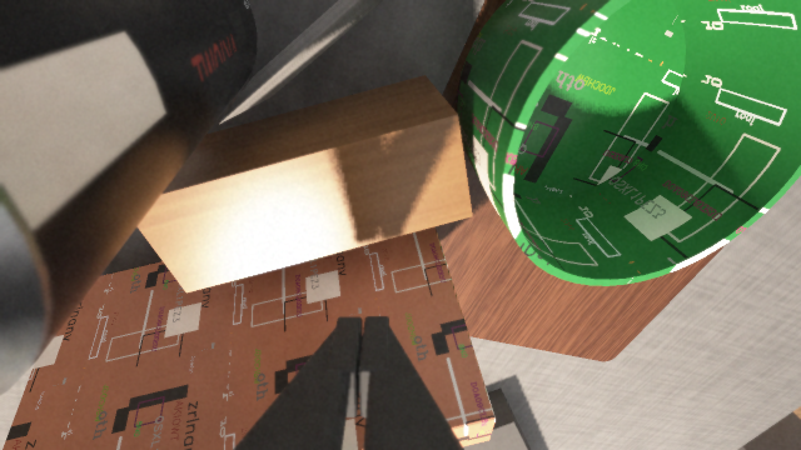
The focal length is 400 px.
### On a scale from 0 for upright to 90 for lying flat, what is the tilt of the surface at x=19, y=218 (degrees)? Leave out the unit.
5

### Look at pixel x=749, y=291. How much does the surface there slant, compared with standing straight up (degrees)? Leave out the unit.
90

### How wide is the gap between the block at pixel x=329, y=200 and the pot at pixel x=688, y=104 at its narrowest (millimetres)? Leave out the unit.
7

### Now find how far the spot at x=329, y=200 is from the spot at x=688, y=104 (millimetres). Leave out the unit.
153

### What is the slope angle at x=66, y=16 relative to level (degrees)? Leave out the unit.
90

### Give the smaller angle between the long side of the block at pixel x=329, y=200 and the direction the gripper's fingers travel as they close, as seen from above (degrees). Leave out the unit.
13

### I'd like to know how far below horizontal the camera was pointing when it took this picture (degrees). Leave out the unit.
56

